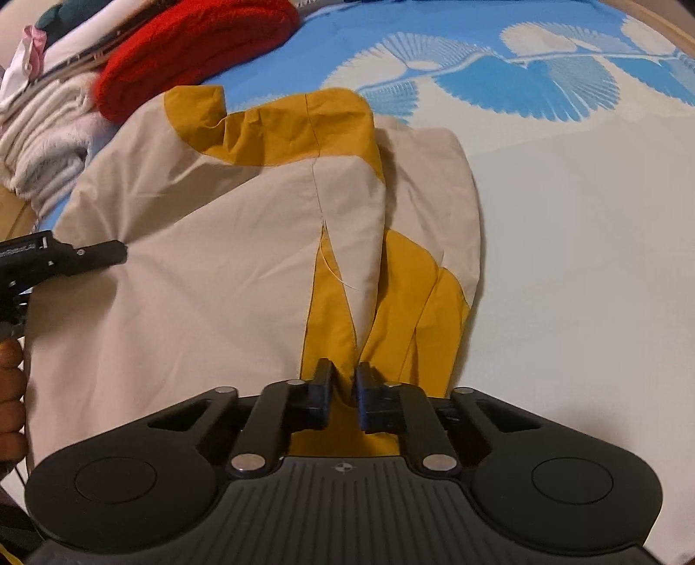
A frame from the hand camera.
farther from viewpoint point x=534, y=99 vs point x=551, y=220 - Point x=534, y=99.
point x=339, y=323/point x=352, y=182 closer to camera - Point x=339, y=323.
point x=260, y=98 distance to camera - 478mm.
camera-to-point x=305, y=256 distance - 171mm.
